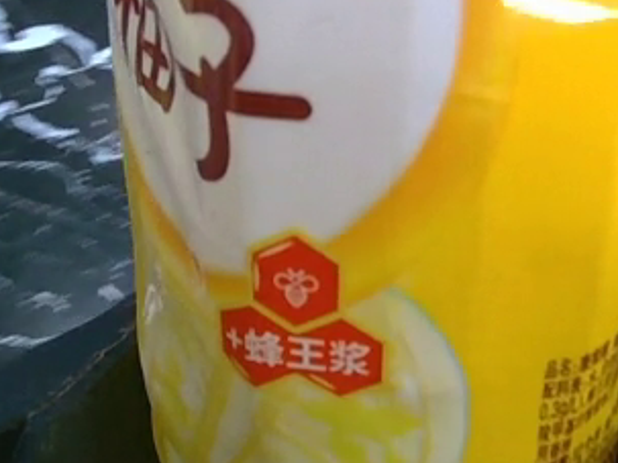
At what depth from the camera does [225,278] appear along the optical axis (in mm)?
73

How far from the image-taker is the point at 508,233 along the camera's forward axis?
0.07 metres

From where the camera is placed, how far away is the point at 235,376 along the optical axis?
0.08 m

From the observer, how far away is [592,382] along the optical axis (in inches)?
3.07

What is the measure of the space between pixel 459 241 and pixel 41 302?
1.132 feet

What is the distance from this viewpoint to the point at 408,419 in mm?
74

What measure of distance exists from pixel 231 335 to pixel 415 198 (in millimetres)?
23

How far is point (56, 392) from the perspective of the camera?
0.09 m

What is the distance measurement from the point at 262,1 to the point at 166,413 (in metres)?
0.05

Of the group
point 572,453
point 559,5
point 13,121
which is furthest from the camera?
point 13,121

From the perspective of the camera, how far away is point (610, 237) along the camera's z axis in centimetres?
6.9

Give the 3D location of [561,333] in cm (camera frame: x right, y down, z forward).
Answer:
(2.3, 0.9, 7.2)

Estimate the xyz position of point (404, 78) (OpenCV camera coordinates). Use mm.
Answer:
(7, -12, 61)

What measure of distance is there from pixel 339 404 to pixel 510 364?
16 mm

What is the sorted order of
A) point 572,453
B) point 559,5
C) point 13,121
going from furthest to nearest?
point 13,121
point 572,453
point 559,5

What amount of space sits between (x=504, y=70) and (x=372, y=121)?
0.01 metres

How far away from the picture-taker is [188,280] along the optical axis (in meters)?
0.08

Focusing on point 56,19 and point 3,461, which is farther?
point 56,19

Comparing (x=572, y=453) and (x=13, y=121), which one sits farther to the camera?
(x=13, y=121)

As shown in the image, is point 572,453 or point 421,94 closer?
point 421,94

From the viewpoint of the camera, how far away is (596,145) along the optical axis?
6.4 centimetres

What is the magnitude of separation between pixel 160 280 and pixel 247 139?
0.02 meters

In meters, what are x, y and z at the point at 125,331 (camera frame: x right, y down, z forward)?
(-0.024, 0.013, 0.110)
